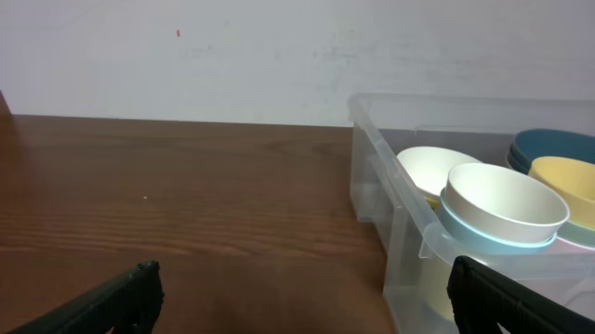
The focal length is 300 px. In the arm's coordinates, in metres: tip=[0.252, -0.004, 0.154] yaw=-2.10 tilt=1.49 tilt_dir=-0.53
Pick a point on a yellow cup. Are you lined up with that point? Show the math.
Yellow cup: at (567, 174)
Spot straight below the gripper: below the image
Gap right in the image ≈ 0.243 m
Gap up in the image ≈ 0.163 m
Image right, in the arm's axes = (cos(yaw), sin(yaw)) = (cos(-2.10), sin(-2.10)) = (-0.505, -0.863)
Image up, in the arm's axes = (-sin(yaw), cos(yaw)) = (0.863, -0.505)
Move = gap right × image right + gap up × image up = 0.243 × (-0.505, -0.863) + 0.163 × (0.863, -0.505) = (0.018, -0.292) m
Target = tip + move = (0.252, -0.004) + (0.018, -0.292) = (0.270, -0.296) m
Length of the move = √(0.018² + (-0.292)²) = 0.293 m
Lined up (within 0.02 m)? 0.293 ≥ 0.02, so no
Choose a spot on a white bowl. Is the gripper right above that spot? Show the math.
White bowl: at (498, 199)
Spot straight below the gripper: below the image
Gap right in the image ≈ 0.160 m
Gap up in the image ≈ 0.123 m
Image right, in the arm's axes = (cos(yaw), sin(yaw)) = (cos(-2.10), sin(-2.10)) = (-0.505, -0.863)
Image up, in the arm's axes = (-sin(yaw), cos(yaw)) = (0.863, -0.505)
Move = gap right × image right + gap up × image up = 0.160 × (-0.505, -0.863) + 0.123 × (0.863, -0.505) = (0.025, -0.200) m
Target = tip + move = (0.252, -0.004) + (0.025, -0.200) = (0.277, -0.204) m
Length of the move = √(0.025² + (-0.200)²) = 0.202 m
Lined up (within 0.02 m)? 0.202 ≥ 0.02, so no
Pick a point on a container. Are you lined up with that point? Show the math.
Container: at (469, 125)
Spot straight below the gripper: below the image
Gap right in the image ≈ 0.233 m
Gap up in the image ≈ 0.311 m
Image right, in the arm's axes = (cos(yaw), sin(yaw)) = (cos(-2.10), sin(-2.10)) = (-0.505, -0.863)
Image up, in the arm's axes = (-sin(yaw), cos(yaw)) = (0.863, -0.505)
Move = gap right × image right + gap up × image up = 0.233 × (-0.505, -0.863) + 0.311 × (0.863, -0.505) = (0.151, -0.358) m
Target = tip + move = (0.252, -0.004) + (0.151, -0.358) = (0.403, -0.362) m
Length of the move = √(0.151² + (-0.358)²) = 0.389 m
Lined up (within 0.02 m)? 0.389 ≥ 0.02, so no
